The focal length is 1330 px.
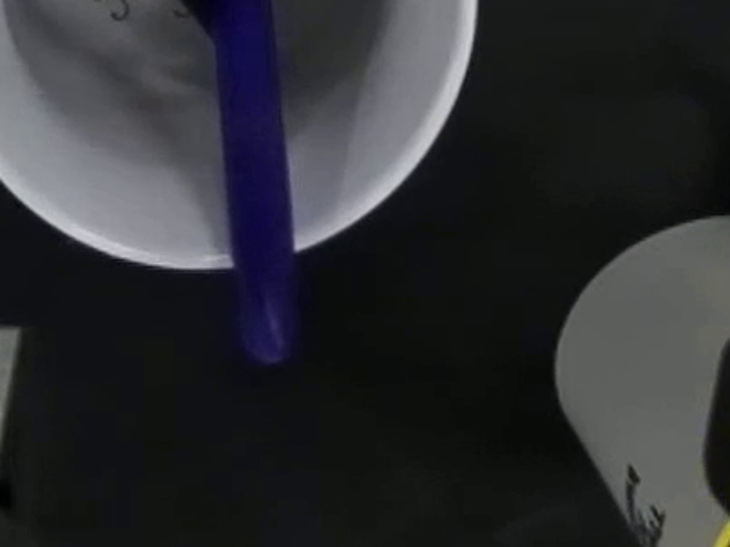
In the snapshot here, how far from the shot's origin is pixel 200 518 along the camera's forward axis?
0.376 metres

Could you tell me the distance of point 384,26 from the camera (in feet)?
0.806

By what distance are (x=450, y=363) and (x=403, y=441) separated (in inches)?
1.06

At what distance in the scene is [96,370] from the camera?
351 millimetres

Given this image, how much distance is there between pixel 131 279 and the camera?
34.0 cm

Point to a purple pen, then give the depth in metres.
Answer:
[252, 98], 0.228 metres

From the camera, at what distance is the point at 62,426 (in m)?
0.357

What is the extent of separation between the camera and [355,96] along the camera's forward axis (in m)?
0.245

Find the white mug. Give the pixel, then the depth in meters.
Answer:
(669, 354), 0.309 meters

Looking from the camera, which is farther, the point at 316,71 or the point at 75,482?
the point at 75,482

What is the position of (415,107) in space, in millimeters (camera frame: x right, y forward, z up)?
(8, 219, 27)

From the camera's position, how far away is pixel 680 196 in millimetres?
349

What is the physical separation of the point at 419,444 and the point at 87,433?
0.091 metres

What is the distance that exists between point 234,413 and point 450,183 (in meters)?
0.086

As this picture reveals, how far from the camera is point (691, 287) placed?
32.1 centimetres

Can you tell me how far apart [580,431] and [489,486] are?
0.132ft

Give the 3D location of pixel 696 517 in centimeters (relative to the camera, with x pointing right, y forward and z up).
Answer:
(6.4, 28.0, -4.8)
